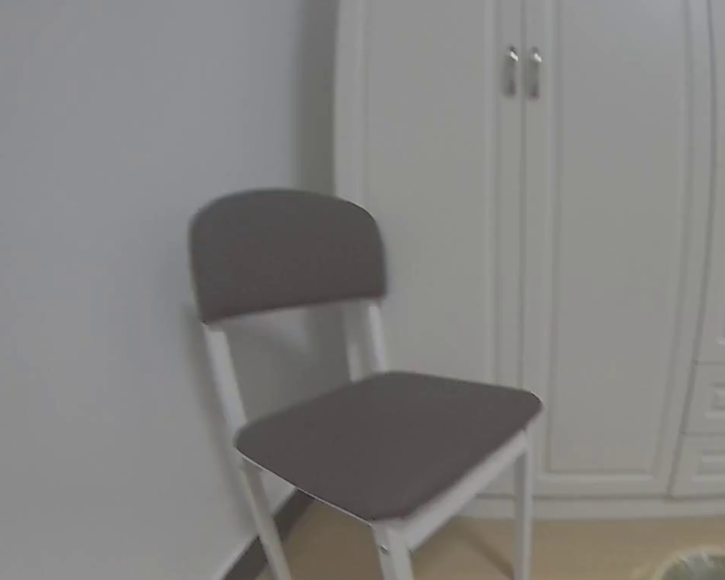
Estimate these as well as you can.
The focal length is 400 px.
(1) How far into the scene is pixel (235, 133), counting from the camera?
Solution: Roughly 0.946 metres
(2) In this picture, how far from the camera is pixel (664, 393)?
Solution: Roughly 0.679 metres
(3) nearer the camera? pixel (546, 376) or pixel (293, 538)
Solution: Pixel (546, 376)
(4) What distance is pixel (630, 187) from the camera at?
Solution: Roughly 0.684 metres
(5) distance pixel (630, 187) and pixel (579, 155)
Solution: Roughly 0.122 metres
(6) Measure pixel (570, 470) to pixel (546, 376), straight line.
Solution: Roughly 0.254 metres
